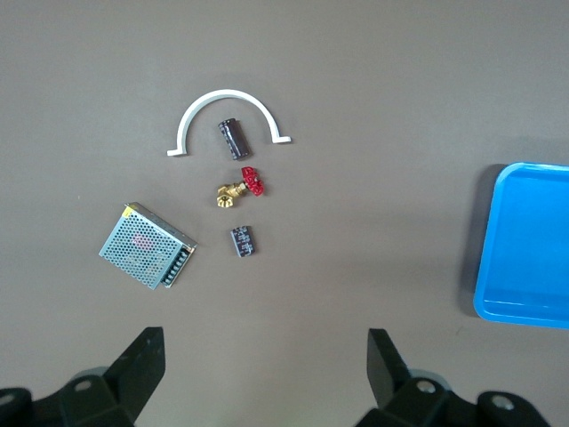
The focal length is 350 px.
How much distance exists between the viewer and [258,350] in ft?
2.051

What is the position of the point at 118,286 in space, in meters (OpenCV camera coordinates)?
(-0.303, 0.123, 0.615)

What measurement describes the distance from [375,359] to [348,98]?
0.491 meters

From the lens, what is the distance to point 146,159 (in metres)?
0.581

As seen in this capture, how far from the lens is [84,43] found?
555 millimetres

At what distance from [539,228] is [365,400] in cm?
42.9

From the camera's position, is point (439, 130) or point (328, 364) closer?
point (439, 130)

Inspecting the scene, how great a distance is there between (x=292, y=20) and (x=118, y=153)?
0.358 meters

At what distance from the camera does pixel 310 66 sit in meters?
0.550

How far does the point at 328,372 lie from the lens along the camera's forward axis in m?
0.627

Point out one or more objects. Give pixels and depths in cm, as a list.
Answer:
- tray (525, 241): 57.8 cm

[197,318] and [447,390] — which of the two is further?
[197,318]

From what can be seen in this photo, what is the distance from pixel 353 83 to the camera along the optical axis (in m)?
0.552

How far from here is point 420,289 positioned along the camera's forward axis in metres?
0.599

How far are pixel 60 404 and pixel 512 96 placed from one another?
667 mm

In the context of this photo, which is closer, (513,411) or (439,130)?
(513,411)

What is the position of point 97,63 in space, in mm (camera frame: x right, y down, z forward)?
(-311, -252, 559)

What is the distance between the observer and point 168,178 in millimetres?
584
